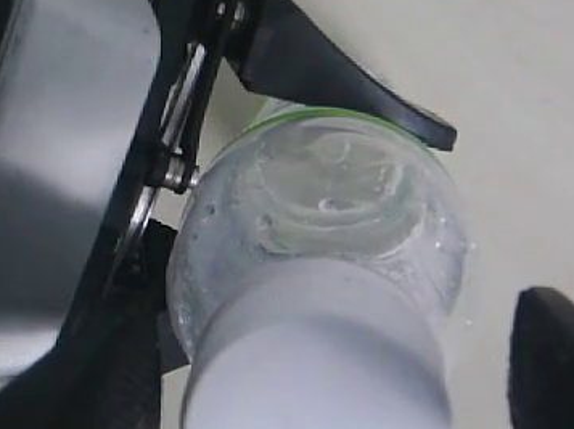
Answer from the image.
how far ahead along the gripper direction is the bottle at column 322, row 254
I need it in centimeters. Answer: I'd say 1.7 centimeters.
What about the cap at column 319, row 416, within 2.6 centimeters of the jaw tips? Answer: Yes
